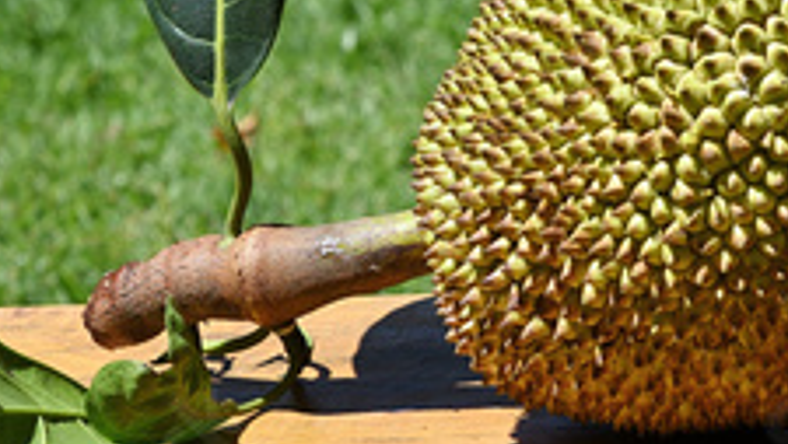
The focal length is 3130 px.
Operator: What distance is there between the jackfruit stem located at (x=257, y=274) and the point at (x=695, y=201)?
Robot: around 13.7 centimetres
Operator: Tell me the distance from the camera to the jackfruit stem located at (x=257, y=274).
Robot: around 84.7 centimetres
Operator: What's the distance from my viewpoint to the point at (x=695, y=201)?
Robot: around 77.9 centimetres
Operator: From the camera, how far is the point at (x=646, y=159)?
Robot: around 78.3 centimetres
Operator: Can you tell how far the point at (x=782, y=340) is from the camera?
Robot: around 79.5 centimetres
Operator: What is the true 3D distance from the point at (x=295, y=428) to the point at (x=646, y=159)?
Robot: around 16.1 centimetres
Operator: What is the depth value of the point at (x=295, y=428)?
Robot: around 88.2 centimetres
